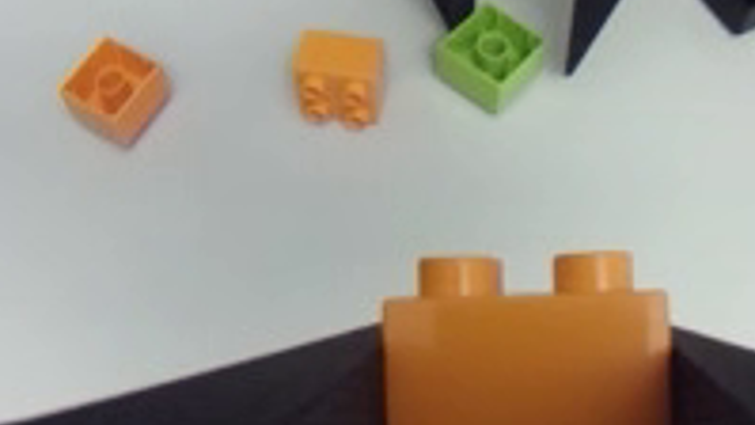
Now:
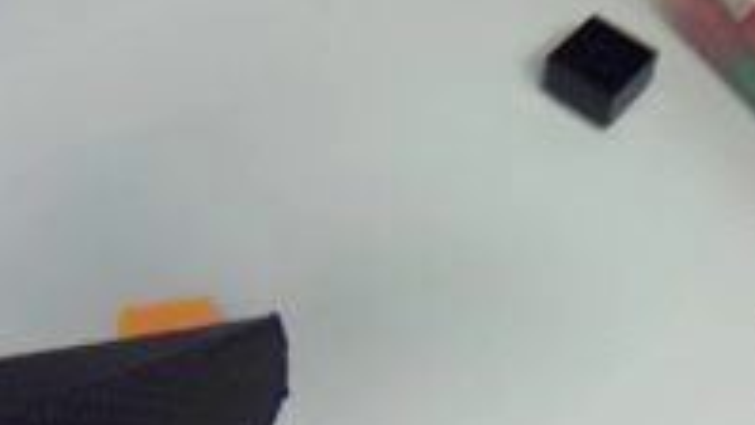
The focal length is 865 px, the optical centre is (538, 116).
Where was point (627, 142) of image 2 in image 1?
[751, 57]
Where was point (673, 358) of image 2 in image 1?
[731, 229]
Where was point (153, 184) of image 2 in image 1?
out of view
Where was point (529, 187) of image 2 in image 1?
[659, 63]
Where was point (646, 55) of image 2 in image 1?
out of view
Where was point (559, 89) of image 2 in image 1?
out of view
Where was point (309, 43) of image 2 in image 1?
out of view
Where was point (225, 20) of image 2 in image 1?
out of view
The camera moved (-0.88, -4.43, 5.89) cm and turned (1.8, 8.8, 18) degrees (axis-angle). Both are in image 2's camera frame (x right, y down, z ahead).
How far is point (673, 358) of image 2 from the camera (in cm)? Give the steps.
In image 1: (731, 229)
Lens distortion: too large to triangulate
Depth ≈ 27.9 cm
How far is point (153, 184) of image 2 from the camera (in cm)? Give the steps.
In image 1: out of view, so can't triangulate
Depth ≈ 30.8 cm
